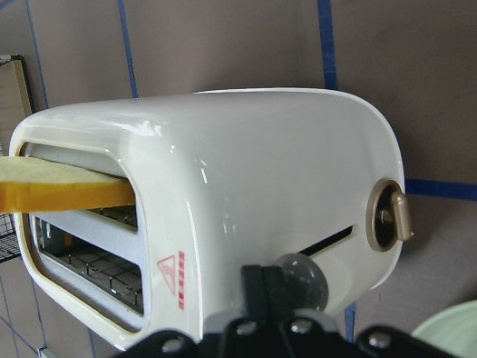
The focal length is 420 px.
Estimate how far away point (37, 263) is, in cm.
28.8
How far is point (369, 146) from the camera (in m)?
0.229
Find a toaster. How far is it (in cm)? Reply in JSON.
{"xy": [256, 175], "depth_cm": 17.4}
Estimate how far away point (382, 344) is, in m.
0.102
